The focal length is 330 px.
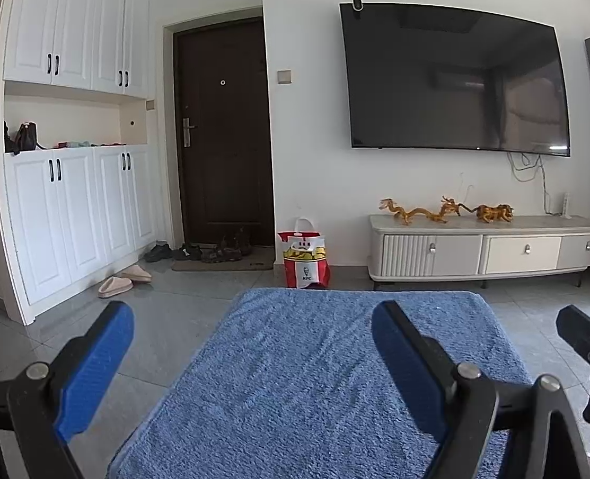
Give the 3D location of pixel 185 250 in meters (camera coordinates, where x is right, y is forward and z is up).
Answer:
(-0.848, 2.443, -0.091)

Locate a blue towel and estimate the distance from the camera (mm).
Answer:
(310, 410), 420 mm

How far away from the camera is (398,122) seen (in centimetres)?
170.5

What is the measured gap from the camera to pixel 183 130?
8.619ft

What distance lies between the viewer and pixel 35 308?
4.496ft

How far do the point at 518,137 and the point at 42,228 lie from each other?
2876 mm

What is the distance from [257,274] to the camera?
2.17 metres

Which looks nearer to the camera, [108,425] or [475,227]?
[108,425]

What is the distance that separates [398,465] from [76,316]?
1.81 metres

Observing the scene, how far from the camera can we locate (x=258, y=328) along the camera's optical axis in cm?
64.3

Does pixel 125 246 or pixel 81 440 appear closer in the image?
pixel 81 440

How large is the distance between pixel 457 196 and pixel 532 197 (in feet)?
1.97

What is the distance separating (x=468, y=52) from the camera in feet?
4.95

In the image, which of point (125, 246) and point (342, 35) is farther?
point (125, 246)

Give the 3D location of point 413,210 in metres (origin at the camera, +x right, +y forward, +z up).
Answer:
(0.680, 1.774, 0.152)

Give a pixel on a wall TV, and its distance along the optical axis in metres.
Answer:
(454,78), 1.574 metres

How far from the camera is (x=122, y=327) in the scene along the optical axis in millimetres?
103

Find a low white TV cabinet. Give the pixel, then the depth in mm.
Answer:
(491, 250), 1580 mm

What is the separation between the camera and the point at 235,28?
2293 mm

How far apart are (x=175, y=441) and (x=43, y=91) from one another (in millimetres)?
2049
